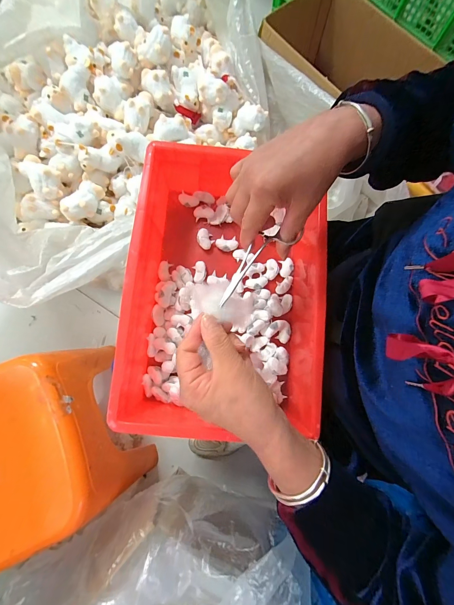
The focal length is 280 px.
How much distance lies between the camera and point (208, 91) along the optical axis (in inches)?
30.63

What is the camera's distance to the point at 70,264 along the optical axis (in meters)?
0.597

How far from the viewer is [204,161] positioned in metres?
0.381

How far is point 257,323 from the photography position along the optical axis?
401mm

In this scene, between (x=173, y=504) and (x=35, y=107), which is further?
(x=35, y=107)

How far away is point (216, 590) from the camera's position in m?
0.441

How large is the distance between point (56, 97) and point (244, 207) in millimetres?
803

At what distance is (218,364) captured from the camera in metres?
0.245

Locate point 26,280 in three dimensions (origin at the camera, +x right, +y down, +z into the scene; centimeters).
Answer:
(-44.0, -4.8, 60.4)

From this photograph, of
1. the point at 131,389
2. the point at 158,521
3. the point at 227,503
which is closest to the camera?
the point at 131,389

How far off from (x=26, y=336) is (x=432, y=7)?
1.418 m

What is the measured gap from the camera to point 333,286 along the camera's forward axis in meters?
0.419

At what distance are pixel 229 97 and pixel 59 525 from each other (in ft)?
3.549

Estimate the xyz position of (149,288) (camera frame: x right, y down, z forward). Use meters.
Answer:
(-0.116, -0.021, 0.414)

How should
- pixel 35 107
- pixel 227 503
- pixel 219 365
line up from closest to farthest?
1. pixel 219 365
2. pixel 227 503
3. pixel 35 107

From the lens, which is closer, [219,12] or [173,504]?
[173,504]

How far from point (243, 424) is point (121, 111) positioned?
36.44 inches

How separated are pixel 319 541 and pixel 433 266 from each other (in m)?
0.276

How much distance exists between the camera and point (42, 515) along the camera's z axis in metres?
0.464

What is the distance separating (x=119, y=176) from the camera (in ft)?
2.544

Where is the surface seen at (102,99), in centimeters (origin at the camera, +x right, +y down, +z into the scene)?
(-34.6, -56.5, 76.6)

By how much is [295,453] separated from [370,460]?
0.185m

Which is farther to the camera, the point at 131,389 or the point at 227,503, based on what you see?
the point at 227,503
